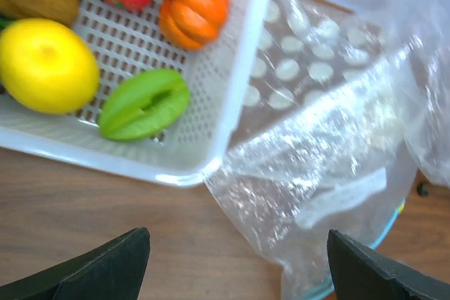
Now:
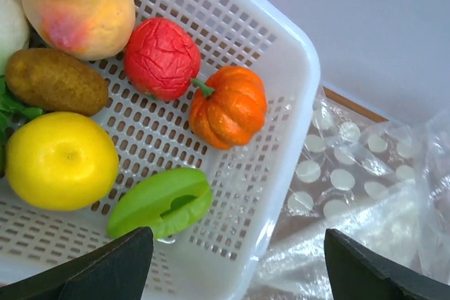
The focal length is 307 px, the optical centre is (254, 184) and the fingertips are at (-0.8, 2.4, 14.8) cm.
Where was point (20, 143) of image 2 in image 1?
[0, 46]
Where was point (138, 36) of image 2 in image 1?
out of view
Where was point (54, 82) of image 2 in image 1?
out of view
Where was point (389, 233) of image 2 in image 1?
[371, 115]
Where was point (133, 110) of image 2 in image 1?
[109, 26]
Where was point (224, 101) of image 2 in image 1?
out of view
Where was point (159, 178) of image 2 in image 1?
[138, 79]
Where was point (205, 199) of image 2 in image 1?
[182, 94]
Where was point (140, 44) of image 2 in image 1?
out of view
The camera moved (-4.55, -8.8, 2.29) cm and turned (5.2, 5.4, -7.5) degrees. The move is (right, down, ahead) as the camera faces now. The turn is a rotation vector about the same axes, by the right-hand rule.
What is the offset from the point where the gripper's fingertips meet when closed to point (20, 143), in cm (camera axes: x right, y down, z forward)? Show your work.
In image 1: (0, 46)
Lens distortion: small
Without the rotation = (0, 46) rotated by (-5.2, -5.4, 7.5) degrees = (-20, 34)
Disparity in y = 34 - 143 = -109 px
Pixels from centre = 34 - 184 = -150 px
Depth = (focal length * move down - pixels from centre * move ahead) / disparity = (307 * (-8.8) - (-150) * 2.29) / (-109) = (-2701.6 - (-343.5)) / (-109) = -2358.1 / (-109) = 21.6 cm
Right of the camera: about -16.7 cm
Down from the camera: about -3.0 cm
From the fingertips = (right, down, depth) - fingertips = (-16.7, -3.0, 21.6) - (-0.8, 2.4, 14.8) = (-15.9, -5.4, 6.8) cm
If I closed now, would that point be between the fingertips? no
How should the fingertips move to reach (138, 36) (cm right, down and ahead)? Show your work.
In image 1: out of view, so can't triangulate
Depth by eye: about 25.5 cm
Right of the camera: about -9.8 cm
Down from the camera: about -12.5 cm
From the fingertips = (right, down, depth) - fingertips = (-9.8, -12.5, 25.5) - (-0.8, 2.4, 14.8) = (-9.0, -14.9, 10.7) cm
If I closed now, would that point be between the fingertips? no
